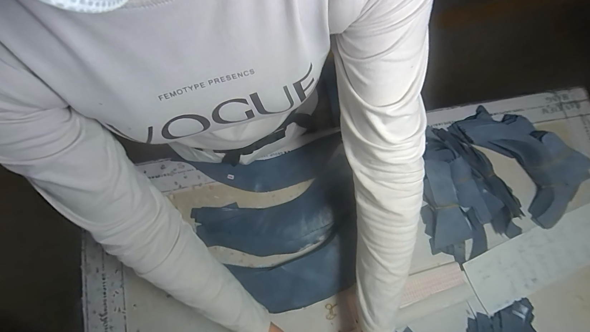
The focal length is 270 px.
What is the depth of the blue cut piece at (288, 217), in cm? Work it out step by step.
Opposite edges: (200, 237), (351, 175)
Actual span ~ 29.5 cm
Span in the image = sqrt((351 - 200)**2 + (237 - 175)**2) = 163 px
Distance from the camera = focal length * actual span / span in the image = 270 * 29.5 / 163 = 48.9 cm
